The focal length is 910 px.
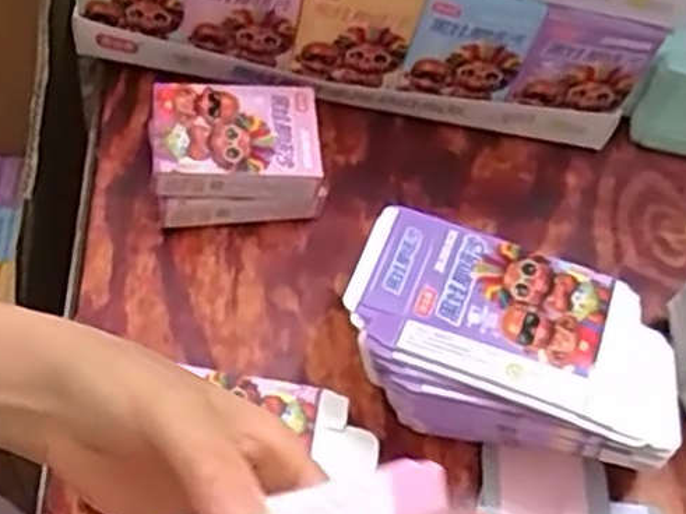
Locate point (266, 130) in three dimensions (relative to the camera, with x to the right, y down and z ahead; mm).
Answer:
(-43, -70, 510)

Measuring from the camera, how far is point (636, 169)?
599 mm

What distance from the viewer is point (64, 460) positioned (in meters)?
0.333

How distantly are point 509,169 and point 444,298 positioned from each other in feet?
0.509

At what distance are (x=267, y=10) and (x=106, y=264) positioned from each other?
0.558 feet

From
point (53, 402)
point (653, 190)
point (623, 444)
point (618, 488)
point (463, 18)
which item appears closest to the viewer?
point (53, 402)

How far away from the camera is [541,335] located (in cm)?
44.5

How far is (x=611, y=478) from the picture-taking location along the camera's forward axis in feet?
1.549

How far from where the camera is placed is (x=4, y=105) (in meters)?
0.871

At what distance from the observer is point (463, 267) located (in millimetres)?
467

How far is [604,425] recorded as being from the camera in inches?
16.61

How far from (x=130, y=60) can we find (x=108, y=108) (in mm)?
33

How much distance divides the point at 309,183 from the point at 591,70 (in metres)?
0.175

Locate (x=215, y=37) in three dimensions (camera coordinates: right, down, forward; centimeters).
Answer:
(-7.6, -13.0, 54.5)

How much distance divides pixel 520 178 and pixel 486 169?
21 millimetres

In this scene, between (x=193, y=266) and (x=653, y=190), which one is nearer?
(x=193, y=266)

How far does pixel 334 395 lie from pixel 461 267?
9.1cm

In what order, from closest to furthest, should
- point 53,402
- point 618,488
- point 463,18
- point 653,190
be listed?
point 53,402 → point 618,488 → point 463,18 → point 653,190

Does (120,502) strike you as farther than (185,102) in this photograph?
No

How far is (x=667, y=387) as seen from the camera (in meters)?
0.449

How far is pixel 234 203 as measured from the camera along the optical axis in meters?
0.507

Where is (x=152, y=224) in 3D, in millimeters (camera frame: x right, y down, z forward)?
(-109, -19, 518)

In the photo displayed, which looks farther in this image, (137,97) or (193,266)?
(137,97)
